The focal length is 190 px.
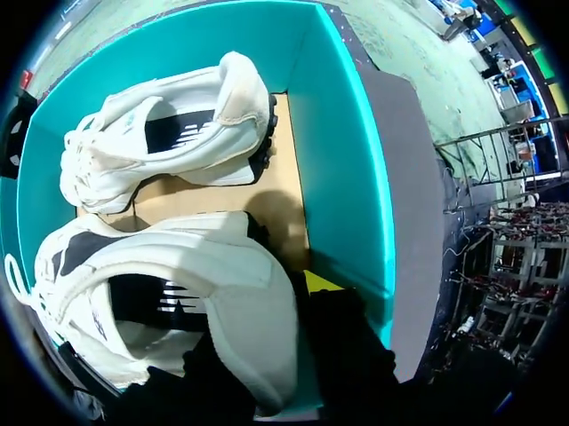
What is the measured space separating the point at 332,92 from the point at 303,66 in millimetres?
66

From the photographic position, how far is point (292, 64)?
0.519 feet

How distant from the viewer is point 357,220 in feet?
0.337

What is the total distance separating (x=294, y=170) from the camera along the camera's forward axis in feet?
0.694

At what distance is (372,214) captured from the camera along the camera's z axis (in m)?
0.088

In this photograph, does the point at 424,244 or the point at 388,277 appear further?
the point at 424,244

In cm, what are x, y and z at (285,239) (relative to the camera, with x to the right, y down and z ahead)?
(-0.3, 3.8, 20.6)

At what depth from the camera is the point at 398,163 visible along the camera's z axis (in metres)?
0.248

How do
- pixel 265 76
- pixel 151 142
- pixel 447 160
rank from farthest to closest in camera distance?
pixel 447 160
pixel 265 76
pixel 151 142

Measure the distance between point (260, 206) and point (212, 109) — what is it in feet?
0.371

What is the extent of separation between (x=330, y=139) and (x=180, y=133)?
136mm

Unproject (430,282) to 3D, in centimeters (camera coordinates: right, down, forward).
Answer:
(27.1, 15.0, 26.0)

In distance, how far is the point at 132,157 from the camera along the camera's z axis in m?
0.087

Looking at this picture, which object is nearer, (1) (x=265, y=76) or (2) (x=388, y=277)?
(2) (x=388, y=277)

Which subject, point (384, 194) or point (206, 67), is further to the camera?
point (206, 67)

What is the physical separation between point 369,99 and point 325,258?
24.7 centimetres

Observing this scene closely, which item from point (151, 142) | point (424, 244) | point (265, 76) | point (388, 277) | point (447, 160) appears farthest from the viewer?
point (447, 160)

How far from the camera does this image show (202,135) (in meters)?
0.104

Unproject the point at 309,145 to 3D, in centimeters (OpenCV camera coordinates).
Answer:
(1.9, -5.3, 16.3)

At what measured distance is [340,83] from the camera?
0.300 feet

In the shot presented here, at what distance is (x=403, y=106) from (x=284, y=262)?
0.325 meters

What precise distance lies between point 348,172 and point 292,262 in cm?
13.4

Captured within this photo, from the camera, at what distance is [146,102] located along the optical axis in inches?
3.88
